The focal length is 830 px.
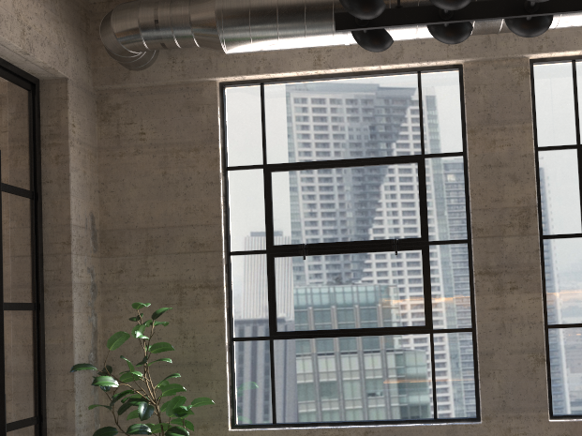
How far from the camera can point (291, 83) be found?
6.17 m

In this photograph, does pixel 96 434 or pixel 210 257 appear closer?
pixel 96 434

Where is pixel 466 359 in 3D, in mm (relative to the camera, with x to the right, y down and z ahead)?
(1226, 991, 5704)

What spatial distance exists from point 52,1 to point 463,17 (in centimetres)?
353

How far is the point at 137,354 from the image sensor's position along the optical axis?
6.09 meters

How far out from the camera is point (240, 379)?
6002mm

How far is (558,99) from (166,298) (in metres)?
3.14

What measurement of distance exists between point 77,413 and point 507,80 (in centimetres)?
375

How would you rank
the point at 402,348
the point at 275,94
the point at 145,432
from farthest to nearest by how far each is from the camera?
the point at 275,94
the point at 402,348
the point at 145,432

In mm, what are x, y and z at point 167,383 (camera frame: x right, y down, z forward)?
(-839, 1131, 5696)

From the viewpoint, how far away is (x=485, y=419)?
556 cm

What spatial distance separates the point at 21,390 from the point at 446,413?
112 inches

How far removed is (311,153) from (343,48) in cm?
78

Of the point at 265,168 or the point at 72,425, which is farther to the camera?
the point at 265,168

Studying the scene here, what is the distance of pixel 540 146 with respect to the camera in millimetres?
5765

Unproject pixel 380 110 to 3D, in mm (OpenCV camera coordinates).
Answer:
(651, -776, 6017)

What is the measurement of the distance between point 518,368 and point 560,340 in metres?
0.36

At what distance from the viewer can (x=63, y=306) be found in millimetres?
5776

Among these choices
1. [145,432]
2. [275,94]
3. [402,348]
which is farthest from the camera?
[275,94]

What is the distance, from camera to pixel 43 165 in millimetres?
5917

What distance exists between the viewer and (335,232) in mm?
5987

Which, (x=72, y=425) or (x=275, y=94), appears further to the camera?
(x=275, y=94)

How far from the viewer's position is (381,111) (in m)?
6.02
